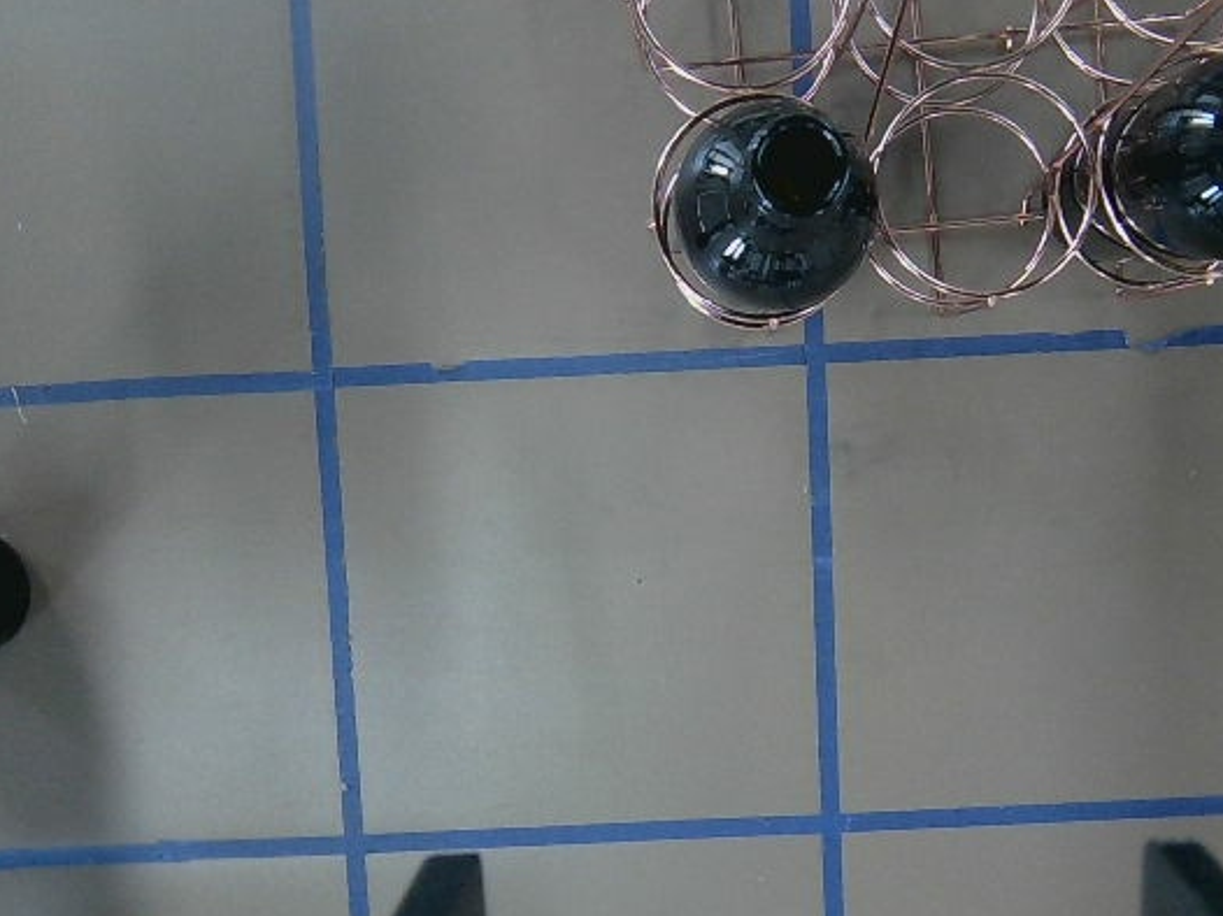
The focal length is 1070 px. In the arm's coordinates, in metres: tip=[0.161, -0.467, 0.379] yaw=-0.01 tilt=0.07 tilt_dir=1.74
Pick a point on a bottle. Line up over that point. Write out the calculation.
Bottle: pixel (775, 189)
Going straight down, the gripper lands at: (763, 574)
Offset right in the picture ≈ 0.001 m
Offset up in the picture ≈ 0.129 m
Picture right, in the arm's axes = (cos(yaw), sin(yaw)) = (cos(-0.01), sin(-0.01)) = (1.000, -0.010)
Picture up, in the arm's axes = (-sin(yaw), cos(yaw)) = (0.010, 1.000)
Move = offset right × picture right + offset up × picture up = 0.001 × (1.000, -0.010) + 0.129 × (0.010, 1.000) = (0.002, 0.129) m
Target = tip + move = (0.161, -0.467) + (0.002, 0.129) = (0.163, -0.338) m
Length of the move = √(0.002² + 0.129²) = 0.129 m
Lined up to begin with (within 0.02 m)? 0.129 ≥ 0.02, so no
